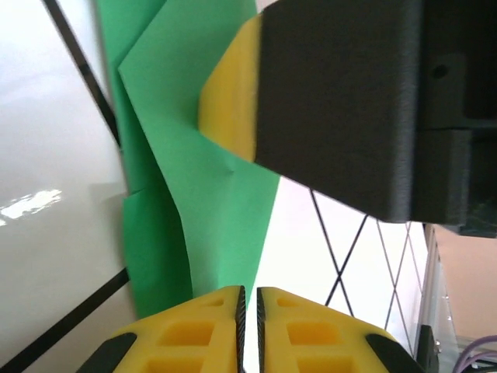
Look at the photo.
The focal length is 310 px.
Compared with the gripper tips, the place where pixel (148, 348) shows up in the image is lower.
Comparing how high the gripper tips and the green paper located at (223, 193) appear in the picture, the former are lower.
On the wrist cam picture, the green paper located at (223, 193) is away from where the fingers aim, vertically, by 0.017 metres up.
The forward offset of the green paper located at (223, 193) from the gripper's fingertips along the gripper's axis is 0.038 metres.
